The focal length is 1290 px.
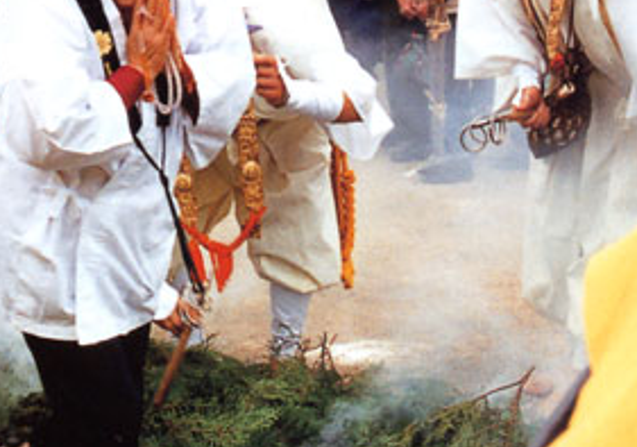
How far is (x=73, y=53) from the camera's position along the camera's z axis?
3030mm

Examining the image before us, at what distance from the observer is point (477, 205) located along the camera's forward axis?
7.02 m

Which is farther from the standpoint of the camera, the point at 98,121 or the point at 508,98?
the point at 508,98

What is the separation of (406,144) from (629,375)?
23.6 feet

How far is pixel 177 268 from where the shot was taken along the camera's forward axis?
4.45 m

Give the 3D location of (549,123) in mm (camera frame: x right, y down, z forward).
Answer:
(735, -319, 4248)

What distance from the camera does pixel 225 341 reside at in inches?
198

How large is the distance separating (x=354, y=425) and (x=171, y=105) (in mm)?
1406

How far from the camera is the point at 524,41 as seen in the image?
4.30 m

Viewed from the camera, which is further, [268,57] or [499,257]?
[499,257]

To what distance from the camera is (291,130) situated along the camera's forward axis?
170 inches

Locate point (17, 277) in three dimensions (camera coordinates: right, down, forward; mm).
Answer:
(-743, 135, 3140)

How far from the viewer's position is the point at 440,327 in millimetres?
5267

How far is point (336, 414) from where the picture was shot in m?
4.23

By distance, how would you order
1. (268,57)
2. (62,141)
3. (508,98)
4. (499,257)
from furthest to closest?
1. (499,257)
2. (508,98)
3. (268,57)
4. (62,141)

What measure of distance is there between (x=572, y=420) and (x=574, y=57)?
10.8 ft

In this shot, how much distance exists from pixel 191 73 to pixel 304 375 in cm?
148

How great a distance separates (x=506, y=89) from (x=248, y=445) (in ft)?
4.87

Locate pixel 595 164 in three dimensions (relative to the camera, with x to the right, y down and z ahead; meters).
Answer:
(0.89, -0.19, 4.32)

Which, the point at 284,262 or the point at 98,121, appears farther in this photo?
the point at 284,262

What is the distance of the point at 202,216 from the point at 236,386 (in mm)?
589

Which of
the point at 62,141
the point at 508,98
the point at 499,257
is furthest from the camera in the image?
the point at 499,257

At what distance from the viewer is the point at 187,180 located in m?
3.69
